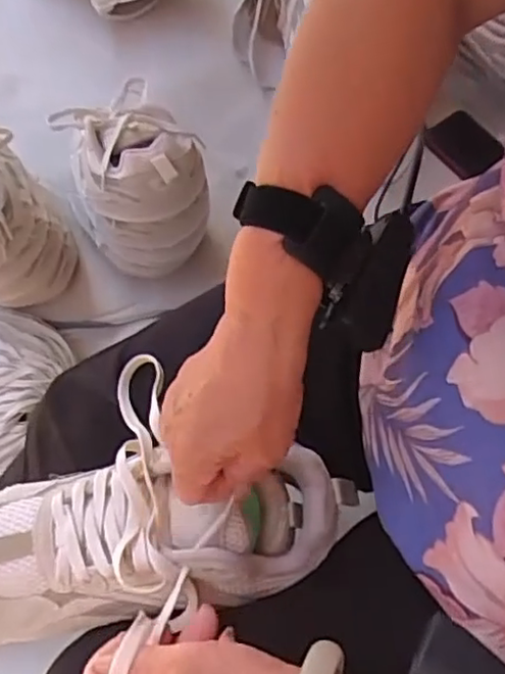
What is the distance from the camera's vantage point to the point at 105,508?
38.8 cm

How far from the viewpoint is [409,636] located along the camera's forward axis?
0.417m

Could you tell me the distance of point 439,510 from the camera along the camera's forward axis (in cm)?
32.2

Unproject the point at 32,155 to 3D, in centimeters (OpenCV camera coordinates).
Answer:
(-36.4, -29.9, 105.3)

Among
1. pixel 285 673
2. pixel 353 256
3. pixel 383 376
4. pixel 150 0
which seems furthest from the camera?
pixel 150 0

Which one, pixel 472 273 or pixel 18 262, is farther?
pixel 18 262

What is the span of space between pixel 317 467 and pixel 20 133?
0.882 meters

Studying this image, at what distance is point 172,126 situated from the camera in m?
0.695

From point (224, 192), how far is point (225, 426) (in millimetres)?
643

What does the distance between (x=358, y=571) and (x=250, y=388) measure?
18.4cm

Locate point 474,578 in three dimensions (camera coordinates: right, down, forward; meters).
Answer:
(0.101, 0.109, 0.306)

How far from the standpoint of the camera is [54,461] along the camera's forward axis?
455mm

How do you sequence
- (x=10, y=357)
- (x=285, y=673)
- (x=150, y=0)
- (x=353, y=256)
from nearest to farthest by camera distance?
(x=285, y=673) < (x=353, y=256) < (x=10, y=357) < (x=150, y=0)

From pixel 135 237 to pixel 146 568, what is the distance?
0.440 m

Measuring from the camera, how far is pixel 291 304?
11.84 inches

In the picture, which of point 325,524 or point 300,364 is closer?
point 300,364

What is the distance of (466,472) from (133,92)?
1.965ft

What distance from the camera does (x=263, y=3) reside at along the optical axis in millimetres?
970

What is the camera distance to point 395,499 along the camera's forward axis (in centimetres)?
35.2

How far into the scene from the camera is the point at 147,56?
107.6 cm

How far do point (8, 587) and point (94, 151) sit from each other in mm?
440

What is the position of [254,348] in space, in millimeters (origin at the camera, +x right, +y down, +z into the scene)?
(1, 5, 306)

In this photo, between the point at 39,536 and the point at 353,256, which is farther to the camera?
the point at 39,536
